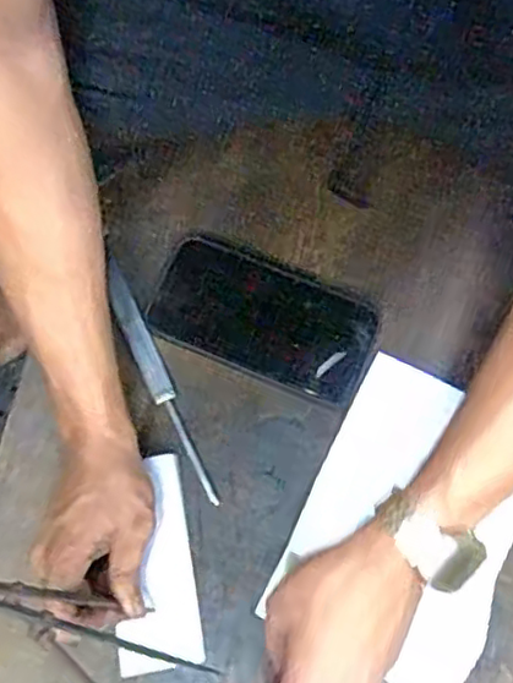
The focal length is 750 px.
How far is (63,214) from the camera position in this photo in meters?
0.412

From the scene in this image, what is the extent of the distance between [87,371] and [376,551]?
0.200 m

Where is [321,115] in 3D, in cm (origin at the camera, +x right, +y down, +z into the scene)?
(4.6, -16.1, 53.5)

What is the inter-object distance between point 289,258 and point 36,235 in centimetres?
21.1

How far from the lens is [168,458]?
0.533m

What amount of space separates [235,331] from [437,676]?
0.887 feet

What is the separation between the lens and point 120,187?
1.693 feet

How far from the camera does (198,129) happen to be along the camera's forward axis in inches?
20.62

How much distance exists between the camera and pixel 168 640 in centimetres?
51.0

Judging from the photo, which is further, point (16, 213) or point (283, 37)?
point (283, 37)

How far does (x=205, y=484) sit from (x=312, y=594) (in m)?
0.153

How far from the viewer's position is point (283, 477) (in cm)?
53.9

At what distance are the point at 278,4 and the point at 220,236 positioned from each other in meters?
0.163

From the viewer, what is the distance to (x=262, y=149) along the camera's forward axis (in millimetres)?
539

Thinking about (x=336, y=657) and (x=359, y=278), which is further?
(x=359, y=278)

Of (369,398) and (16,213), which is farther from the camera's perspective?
(369,398)

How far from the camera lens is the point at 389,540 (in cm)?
38.5

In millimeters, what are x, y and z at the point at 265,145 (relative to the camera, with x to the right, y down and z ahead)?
(6, -141, 538)

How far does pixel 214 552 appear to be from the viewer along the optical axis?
524 millimetres

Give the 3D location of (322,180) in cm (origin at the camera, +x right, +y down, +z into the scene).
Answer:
(4.8, -11.8, 54.9)

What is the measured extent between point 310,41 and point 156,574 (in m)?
0.380
